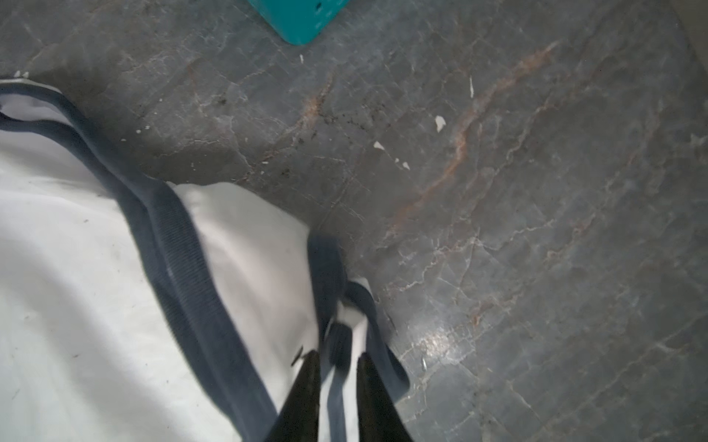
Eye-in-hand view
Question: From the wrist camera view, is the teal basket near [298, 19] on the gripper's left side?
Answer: yes

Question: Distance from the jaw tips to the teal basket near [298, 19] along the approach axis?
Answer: approximately 13.5cm

